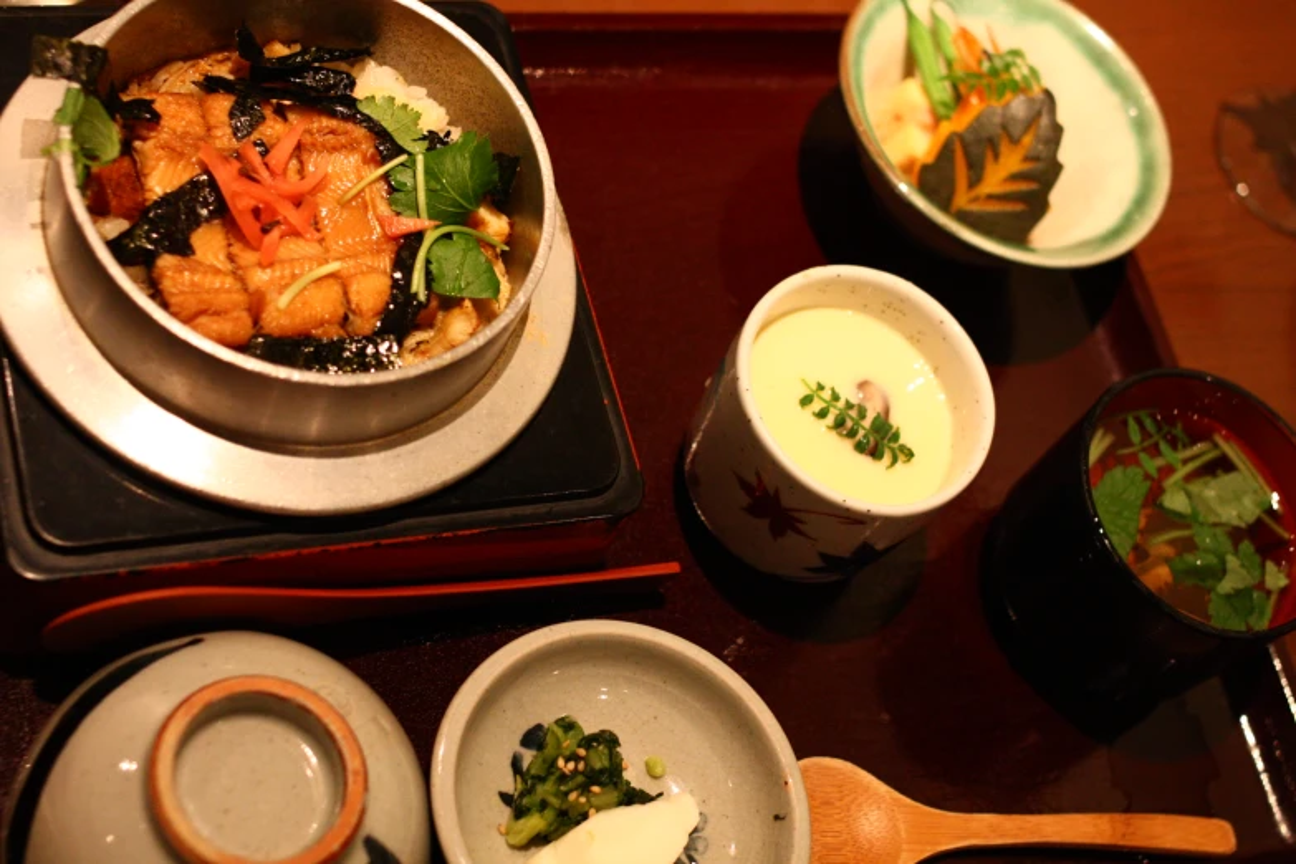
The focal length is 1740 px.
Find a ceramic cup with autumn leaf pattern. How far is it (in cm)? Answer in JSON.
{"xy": [793, 492], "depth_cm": 52.0}
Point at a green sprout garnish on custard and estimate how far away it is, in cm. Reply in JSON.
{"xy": [856, 424], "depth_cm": 54.5}
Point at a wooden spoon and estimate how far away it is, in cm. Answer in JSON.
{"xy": [934, 831], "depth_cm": 53.9}
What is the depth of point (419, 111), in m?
0.526
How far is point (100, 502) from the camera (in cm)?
46.4
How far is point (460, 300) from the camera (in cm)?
51.0
